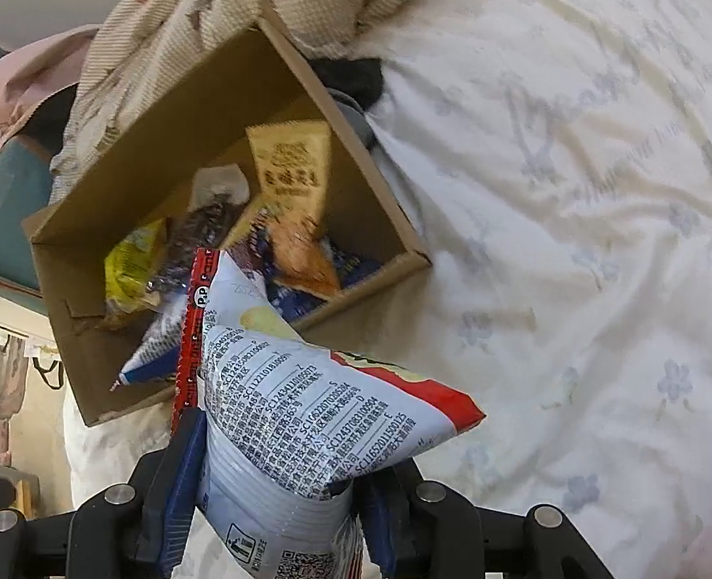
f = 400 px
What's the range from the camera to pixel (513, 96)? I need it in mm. Relative to the camera, pixel (513, 96) sits at a depth of 271mm.
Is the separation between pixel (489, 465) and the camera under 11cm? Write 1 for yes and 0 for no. 0
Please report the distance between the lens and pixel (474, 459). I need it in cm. Measured from the camera, pixel (474, 459) is 21cm away.
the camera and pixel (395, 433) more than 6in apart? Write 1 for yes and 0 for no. 0
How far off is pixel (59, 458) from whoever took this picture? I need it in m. From where the picture was taken, pixel (59, 458) is about 1.21m away.
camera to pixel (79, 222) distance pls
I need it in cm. The distance from the camera to pixel (79, 222) is 30cm.
